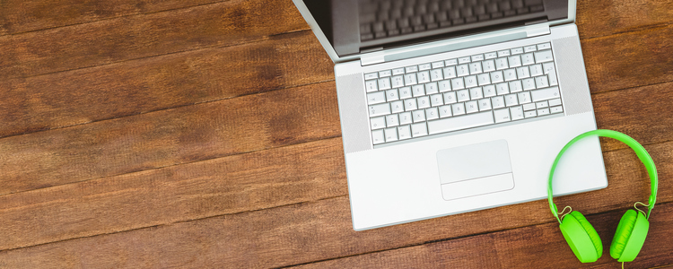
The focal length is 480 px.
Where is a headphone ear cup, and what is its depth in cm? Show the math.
Location: (629, 236)
Opposite edges: (619, 261), (639, 212)
Apparent size = sqrt((639 - 619)**2 + (261 - 212)**2) = 53 px
Real size ~ 7.0 cm
Distance = focal length * real size / apparent size = 480 * 7.0 / 53 = 63.4 cm
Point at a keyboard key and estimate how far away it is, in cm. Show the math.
Location: (460, 122)
Opposite edges: (428, 128), (492, 117)
Apparent size = sqrt((492 - 428)**2 + (128 - 117)**2) = 65 px
Real size ~ 9.4 cm
Distance = focal length * real size / apparent size = 480 * 9.4 / 65 = 69.4 cm
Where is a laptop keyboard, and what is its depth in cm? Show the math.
Location: (461, 93)
Opposite edges: (368, 108), (555, 77)
Apparent size = sqrt((555 - 368)**2 + (108 - 77)**2) = 190 px
Real size ~ 27.6 cm
Distance = focal length * real size / apparent size = 480 * 27.6 / 190 = 69.7 cm
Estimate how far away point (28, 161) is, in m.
0.80
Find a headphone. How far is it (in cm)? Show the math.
Location: (627, 222)
Opposite edges: (596, 260), (624, 134)
Apparent size = sqrt((624 - 596)**2 + (260 - 134)**2) = 129 px
Real size ~ 17.3 cm
Distance = focal length * real size / apparent size = 480 * 17.3 / 129 = 64.4 cm
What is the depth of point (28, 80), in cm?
82.4
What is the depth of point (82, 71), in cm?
81.9
